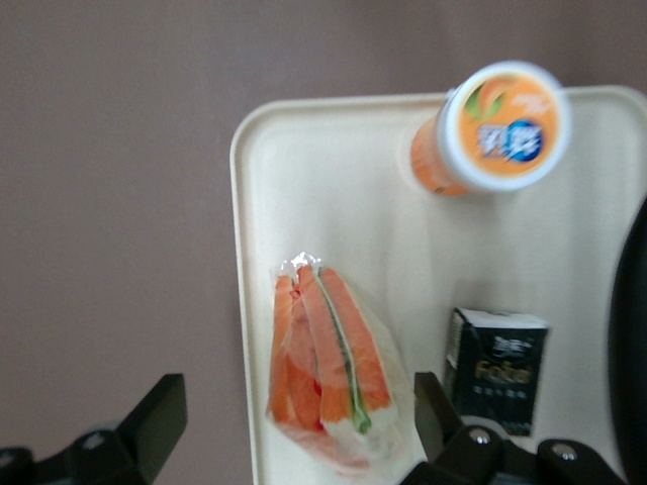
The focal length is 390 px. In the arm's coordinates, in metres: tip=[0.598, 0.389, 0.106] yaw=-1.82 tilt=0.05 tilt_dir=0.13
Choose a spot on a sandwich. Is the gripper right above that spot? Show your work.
Sandwich: pixel (329, 379)
Where the gripper would land: (308, 354)
Gap right in the image ~ 0.010 m
Gap up in the image ~ -0.007 m
Image right, in the arm's axes = (cos(yaw), sin(yaw)) = (cos(-1.82), sin(-1.82)) = (-0.247, -0.969)
Image up, in the arm's axes = (-sin(yaw), cos(yaw)) = (0.969, -0.247)
Move = gap right * image right + gap up * image up = 0.010 * (-0.247, -0.969) + (-0.007) * (0.969, -0.247) = (-0.009, -0.008) m
New position = tip + move = (0.598, 0.389) + (-0.009, -0.008) = (0.589, 0.381) m
Length of the move = sqrt((-0.009)**2 + (-0.008)**2) = 0.012 m
Lined up (within 0.02 m)? 0.012 < 0.02, so yes
